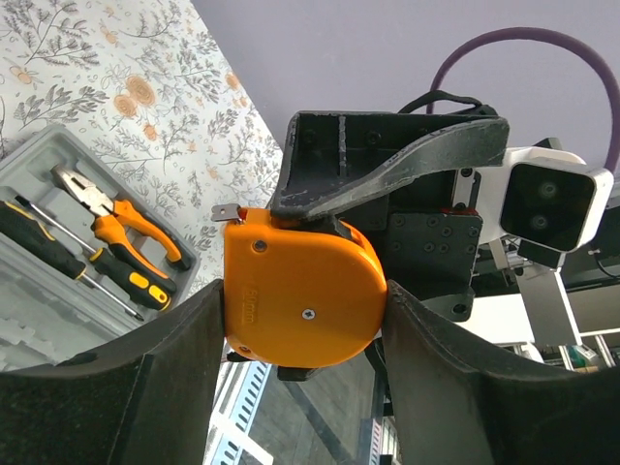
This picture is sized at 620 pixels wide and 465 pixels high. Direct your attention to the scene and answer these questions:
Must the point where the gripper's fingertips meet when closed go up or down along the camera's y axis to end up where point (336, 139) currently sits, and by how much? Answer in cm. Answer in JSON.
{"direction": "up", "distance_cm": 6.4}

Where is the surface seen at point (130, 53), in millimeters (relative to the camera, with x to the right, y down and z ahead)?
(-228, -230, 467)

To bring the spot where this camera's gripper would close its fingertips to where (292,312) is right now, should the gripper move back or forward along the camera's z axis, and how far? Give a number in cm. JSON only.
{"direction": "back", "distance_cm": 2.1}

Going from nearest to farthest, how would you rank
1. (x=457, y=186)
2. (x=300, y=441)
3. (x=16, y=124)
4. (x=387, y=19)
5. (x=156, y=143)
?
(x=457, y=186) < (x=16, y=124) < (x=156, y=143) < (x=300, y=441) < (x=387, y=19)

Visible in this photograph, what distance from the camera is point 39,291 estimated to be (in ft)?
0.951

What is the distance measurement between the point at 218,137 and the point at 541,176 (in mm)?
482

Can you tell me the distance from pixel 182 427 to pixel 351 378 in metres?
0.697

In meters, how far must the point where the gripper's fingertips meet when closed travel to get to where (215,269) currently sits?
0.366

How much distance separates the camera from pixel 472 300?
8.13 inches

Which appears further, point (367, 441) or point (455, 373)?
point (367, 441)

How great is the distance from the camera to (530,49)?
23.94 inches

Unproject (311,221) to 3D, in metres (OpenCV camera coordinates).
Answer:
(0.000, -0.005, 0.125)

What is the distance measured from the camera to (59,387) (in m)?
0.046

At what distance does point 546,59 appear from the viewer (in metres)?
0.612

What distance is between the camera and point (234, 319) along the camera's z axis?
0.427 ft

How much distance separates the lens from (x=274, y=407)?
51.5cm

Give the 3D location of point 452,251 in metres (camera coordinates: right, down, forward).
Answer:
(0.077, 0.008, 0.206)

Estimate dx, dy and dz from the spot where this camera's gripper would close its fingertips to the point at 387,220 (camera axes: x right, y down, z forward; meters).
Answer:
(0.044, -0.028, 0.052)

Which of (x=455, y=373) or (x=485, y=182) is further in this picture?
(x=485, y=182)

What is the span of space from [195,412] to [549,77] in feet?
2.464

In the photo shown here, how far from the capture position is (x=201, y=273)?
0.468 metres

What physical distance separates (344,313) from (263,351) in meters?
0.033

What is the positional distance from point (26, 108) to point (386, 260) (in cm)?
35.2

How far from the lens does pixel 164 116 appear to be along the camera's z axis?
489 millimetres

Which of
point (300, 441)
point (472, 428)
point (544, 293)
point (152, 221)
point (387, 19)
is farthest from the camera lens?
point (544, 293)

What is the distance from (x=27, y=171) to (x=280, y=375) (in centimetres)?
30.7

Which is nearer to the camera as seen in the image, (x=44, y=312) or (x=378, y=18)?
(x=44, y=312)
